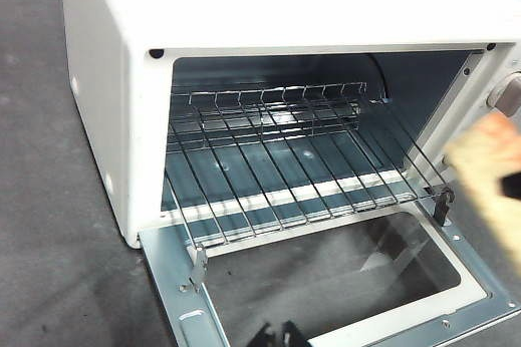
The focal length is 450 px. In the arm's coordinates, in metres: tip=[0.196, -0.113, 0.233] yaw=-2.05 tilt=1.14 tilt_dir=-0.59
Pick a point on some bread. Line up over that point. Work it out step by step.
Bread: pixel (518, 212)
Where the gripper would land: below the picture
Offset right in the picture ≈ 0.128 m
Offset up in the picture ≈ 0.092 m
Picture right, in the arm's axes = (cos(yaw), sin(yaw)) = (cos(-2.05), sin(-2.05)) = (-0.461, -0.887)
Picture up, in the arm's axes = (-sin(yaw), cos(yaw)) = (0.887, -0.461)
Move = offset right · picture right + offset up · picture up = 0.128 · (-0.461, -0.887) + 0.092 · (0.887, -0.461) = (0.023, -0.156) m
Target = tip + move = (0.196, -0.113) + (0.023, -0.156) = (0.219, -0.269) m
Length of the move = √(0.023² + (-0.156)²) = 0.158 m
Lined up already (within 0.02 m)? 0.158 ≥ 0.02, so no
